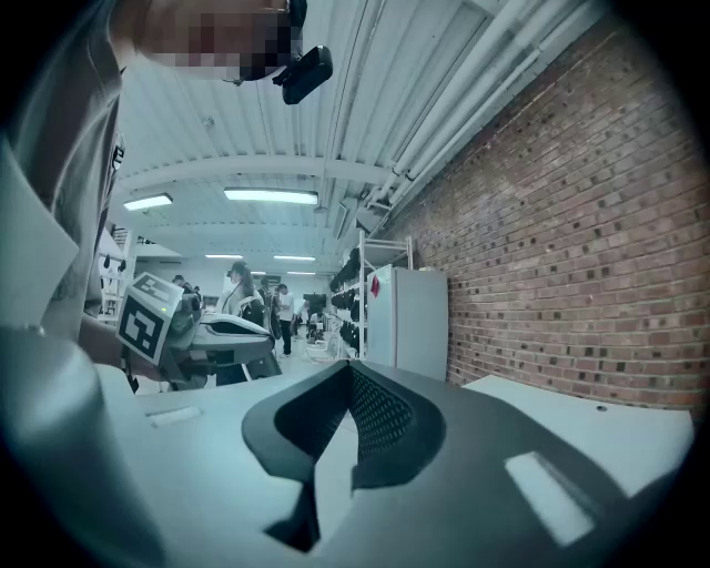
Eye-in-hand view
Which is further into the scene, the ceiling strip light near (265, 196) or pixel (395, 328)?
The ceiling strip light near (265, 196).
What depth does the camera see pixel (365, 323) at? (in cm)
164 cm.
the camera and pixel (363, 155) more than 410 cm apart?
No.
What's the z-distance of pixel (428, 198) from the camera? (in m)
1.63 m.
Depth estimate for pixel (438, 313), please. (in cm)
125 cm.
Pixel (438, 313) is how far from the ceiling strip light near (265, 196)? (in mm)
2285 mm.
